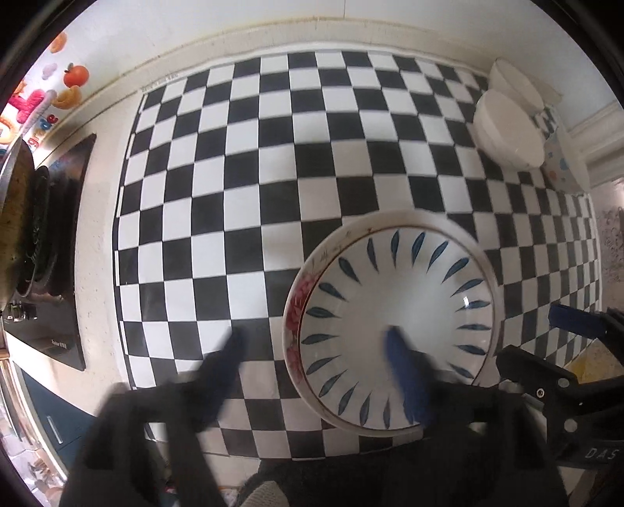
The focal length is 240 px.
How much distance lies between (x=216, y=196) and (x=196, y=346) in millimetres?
151

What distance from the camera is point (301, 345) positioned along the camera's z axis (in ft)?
0.64

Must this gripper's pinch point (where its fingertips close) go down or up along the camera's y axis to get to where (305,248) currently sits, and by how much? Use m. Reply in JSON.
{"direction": "up", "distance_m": 0.048}

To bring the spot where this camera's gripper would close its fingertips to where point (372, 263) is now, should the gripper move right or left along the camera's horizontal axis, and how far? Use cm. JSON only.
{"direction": "right", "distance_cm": 5.0}

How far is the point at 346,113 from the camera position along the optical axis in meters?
0.23

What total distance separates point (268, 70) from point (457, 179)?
27.5 cm

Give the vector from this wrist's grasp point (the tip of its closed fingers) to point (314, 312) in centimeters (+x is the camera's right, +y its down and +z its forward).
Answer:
(-0.1, 0.7, 6.7)

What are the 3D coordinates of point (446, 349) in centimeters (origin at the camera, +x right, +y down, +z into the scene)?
(13.4, 8.8, 20.7)

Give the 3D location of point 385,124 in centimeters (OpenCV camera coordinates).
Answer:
(7.9, -15.6, 22.9)

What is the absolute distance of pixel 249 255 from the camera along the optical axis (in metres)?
0.21

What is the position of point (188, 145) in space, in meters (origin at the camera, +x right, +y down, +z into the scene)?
(-0.145, -0.136, 0.223)

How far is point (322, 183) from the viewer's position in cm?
22.1

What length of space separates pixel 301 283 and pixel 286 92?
0.23 m

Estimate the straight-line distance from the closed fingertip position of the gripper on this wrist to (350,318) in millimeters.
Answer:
84

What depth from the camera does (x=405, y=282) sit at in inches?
8.27

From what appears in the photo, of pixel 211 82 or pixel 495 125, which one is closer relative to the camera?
pixel 495 125

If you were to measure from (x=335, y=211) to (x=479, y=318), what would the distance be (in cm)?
18.9

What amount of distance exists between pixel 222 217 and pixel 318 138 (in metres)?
0.13

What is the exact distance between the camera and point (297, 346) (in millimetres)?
192

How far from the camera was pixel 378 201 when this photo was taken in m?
0.22

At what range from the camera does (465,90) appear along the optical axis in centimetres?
24.0

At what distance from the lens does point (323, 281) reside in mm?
196

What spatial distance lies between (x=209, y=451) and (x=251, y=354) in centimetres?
15.2
